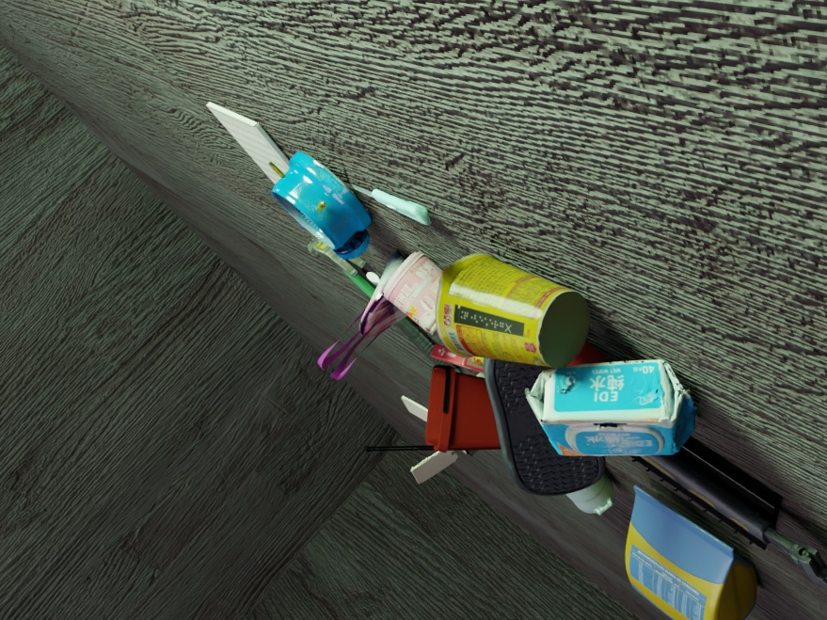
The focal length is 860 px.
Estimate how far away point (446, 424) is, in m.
1.316
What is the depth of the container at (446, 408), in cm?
120.5
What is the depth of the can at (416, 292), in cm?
99.0
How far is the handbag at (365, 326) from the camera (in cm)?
108.1
